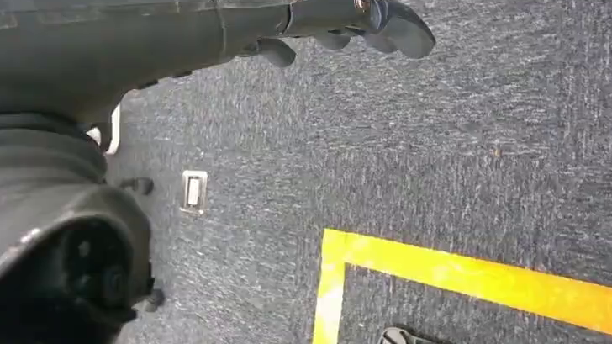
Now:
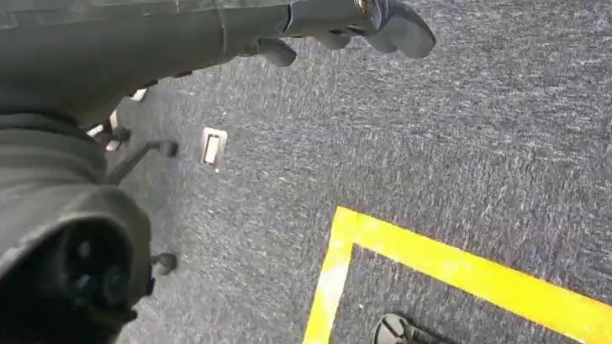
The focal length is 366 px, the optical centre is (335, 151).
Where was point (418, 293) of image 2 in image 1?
[414, 302]
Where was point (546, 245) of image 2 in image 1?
[525, 234]
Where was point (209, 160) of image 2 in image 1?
[192, 202]
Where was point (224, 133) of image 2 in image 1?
[204, 173]
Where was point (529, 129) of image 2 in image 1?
[492, 127]
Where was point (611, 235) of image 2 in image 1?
[582, 215]
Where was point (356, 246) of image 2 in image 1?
[348, 265]
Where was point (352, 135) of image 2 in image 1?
[329, 157]
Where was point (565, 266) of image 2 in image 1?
[546, 252]
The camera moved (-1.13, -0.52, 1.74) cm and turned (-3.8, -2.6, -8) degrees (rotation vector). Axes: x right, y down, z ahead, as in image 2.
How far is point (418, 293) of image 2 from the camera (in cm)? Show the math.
In image 1: (414, 302)
Lens distortion: small
Corrected for the turn = (414, 302) rotated by (3.8, 2.6, 8) degrees = (409, 286)
Disparity in x = 409 - 418 = -9 px, too small to triangulate
Depth ≈ 60.3 cm
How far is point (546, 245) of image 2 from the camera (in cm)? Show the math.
In image 1: (525, 234)
Lens distortion: small
Corrected for the turn = (525, 234) rotated by (3.8, 2.6, 8) degrees = (531, 237)
Disparity in x = 531 - 546 = -15 px
Pixels from centre = 531 - 335 = 196 px
Depth = (focal length × move right - pixels from centre × move ahead) / disparity = (366 × (-1.13) - 196 × 1.74) / (-15) = (-413.58 - 341.04) / (-15) = -754.62 / (-15) = 50.3 cm
